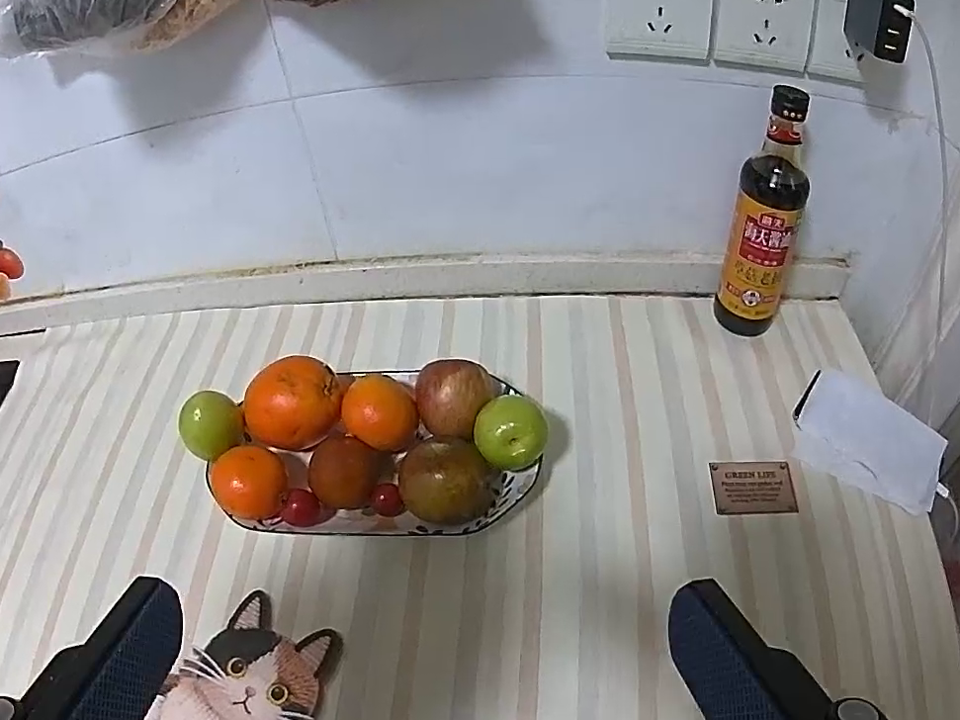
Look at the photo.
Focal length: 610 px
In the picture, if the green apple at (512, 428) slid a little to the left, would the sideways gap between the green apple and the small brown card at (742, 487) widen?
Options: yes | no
yes
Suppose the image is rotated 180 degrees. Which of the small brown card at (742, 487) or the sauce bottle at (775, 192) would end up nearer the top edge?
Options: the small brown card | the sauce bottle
the small brown card
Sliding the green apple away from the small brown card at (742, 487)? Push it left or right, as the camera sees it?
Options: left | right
left
